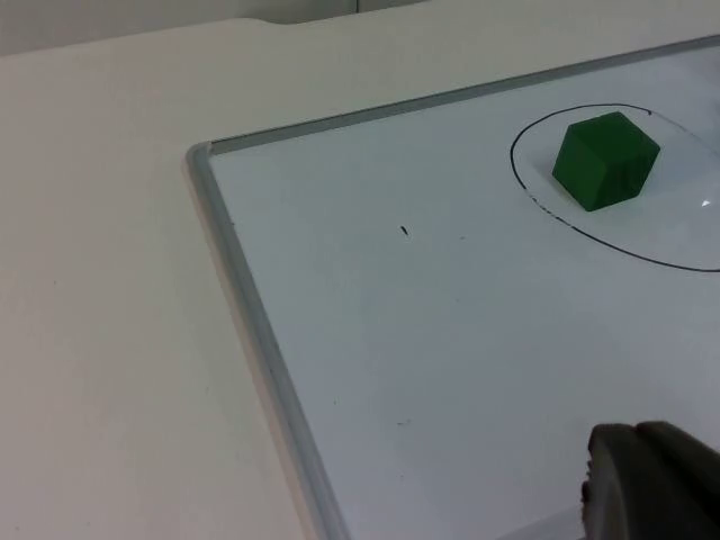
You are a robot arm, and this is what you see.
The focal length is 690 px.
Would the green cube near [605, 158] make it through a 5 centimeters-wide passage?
No
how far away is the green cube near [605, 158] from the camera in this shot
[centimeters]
~51.0 centimeters
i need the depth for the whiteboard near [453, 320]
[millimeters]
~472 millimeters
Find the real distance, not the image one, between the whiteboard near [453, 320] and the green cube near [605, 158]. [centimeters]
~16.9 centimeters
